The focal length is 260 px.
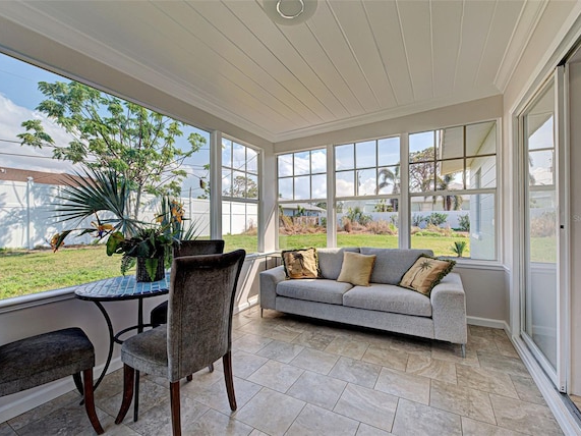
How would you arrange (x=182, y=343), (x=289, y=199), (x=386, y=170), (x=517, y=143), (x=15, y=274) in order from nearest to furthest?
(x=182, y=343)
(x=15, y=274)
(x=517, y=143)
(x=386, y=170)
(x=289, y=199)

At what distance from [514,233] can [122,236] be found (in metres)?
3.44

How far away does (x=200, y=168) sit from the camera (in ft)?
9.99

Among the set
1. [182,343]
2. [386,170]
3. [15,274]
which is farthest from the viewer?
[386,170]

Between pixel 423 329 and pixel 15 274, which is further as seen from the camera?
pixel 423 329

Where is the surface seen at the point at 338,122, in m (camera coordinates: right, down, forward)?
(0.68, -1.36, 3.71)

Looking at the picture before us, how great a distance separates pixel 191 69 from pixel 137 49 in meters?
0.45

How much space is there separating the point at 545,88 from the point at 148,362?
324cm

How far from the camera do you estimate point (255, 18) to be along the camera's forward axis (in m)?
1.78

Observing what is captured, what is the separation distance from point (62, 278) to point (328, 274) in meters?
2.72

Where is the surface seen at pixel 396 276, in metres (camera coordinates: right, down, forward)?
(1.25, 0.69, 3.08)

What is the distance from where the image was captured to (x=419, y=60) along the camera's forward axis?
232 cm

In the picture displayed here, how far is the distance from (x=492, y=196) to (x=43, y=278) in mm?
4359

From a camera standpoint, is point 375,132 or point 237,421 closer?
point 237,421

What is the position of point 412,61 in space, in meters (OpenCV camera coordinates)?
(1.09, -1.40, 2.33)

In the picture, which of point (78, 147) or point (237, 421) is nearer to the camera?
point (237, 421)

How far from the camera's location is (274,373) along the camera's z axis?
208cm

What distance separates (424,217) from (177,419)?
3.23 meters

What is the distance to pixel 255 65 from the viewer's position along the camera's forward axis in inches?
91.7

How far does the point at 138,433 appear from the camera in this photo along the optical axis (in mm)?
1486

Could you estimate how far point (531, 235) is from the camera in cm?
227

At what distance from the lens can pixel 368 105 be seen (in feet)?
10.5

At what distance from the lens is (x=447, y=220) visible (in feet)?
10.6
